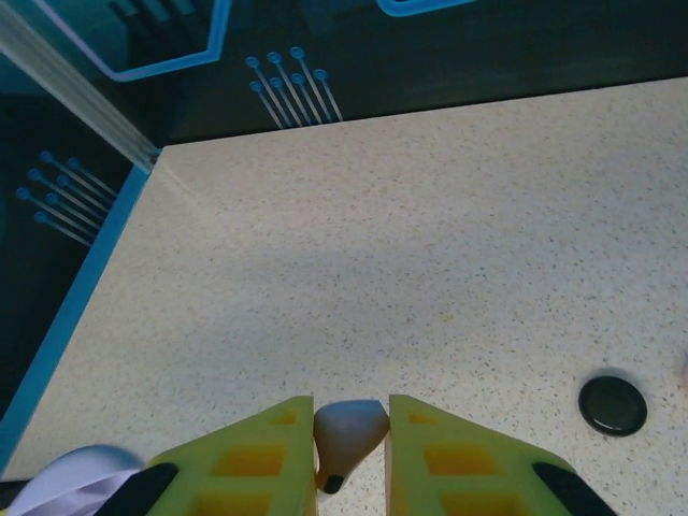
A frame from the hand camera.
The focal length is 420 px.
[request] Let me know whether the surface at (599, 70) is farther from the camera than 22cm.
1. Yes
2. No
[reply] 1.
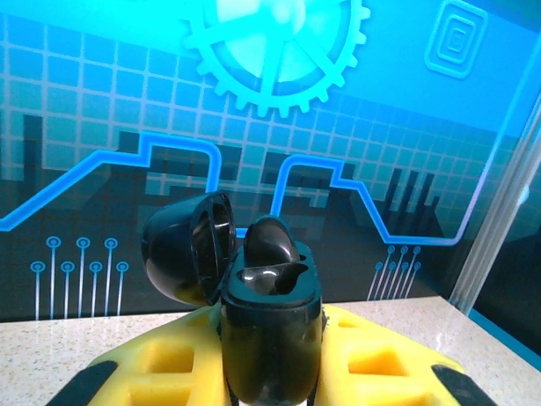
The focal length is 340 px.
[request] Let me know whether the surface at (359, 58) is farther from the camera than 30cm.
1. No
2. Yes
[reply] 2.
